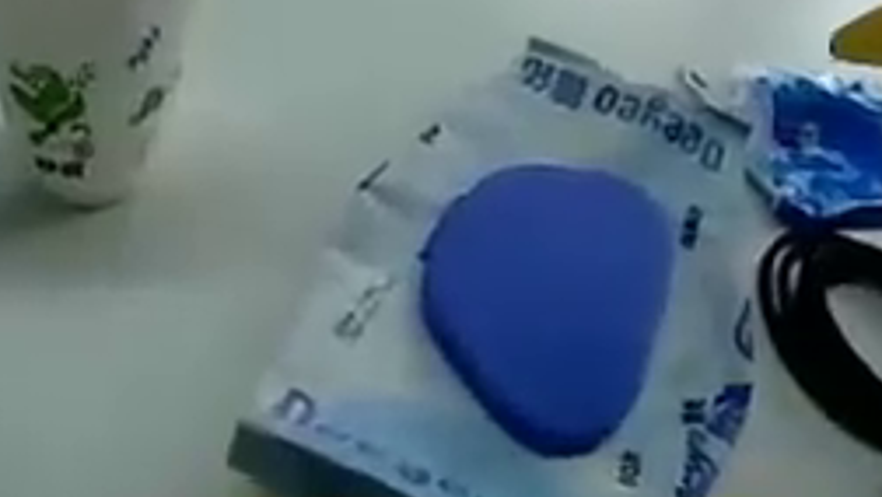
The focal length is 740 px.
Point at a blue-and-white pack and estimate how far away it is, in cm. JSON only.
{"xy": [365, 425], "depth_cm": 16.1}
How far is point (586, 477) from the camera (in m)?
0.180
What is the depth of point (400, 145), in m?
0.259
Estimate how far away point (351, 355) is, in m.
0.179
